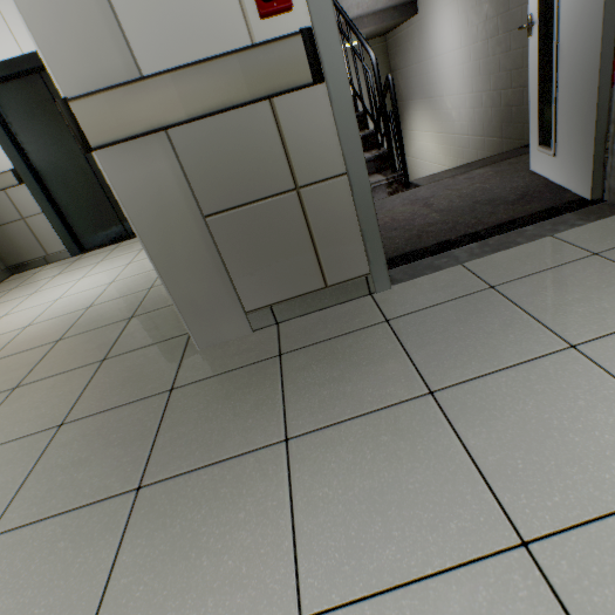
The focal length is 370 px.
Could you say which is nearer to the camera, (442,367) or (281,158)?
(442,367)

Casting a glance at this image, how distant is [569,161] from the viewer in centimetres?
224

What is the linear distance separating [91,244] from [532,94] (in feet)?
17.2

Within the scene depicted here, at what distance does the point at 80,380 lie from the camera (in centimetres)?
204

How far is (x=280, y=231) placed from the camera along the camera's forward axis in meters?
1.74

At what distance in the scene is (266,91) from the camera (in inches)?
56.7

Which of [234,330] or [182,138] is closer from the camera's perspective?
[182,138]

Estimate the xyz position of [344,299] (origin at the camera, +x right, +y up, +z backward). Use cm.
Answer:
(20, 4, -191)

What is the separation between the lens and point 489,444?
0.99 meters

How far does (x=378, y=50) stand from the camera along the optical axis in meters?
6.71

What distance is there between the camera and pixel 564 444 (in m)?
0.93

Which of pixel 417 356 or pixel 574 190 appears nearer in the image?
pixel 417 356

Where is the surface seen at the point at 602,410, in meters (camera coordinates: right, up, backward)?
(0.81, -0.28, -0.97)

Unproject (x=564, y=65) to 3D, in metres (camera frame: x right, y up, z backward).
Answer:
(1.52, 1.43, -2.10)

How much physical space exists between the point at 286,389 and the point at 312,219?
78 cm

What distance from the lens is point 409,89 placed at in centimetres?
632

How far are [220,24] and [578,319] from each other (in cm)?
168

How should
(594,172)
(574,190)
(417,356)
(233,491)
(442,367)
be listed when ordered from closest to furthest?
(233,491), (442,367), (417,356), (594,172), (574,190)

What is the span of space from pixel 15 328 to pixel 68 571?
2696 mm

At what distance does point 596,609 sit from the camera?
2.13ft

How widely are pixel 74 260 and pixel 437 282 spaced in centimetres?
474

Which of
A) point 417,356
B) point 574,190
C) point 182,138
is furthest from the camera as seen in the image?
point 574,190

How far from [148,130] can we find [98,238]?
14.2 ft
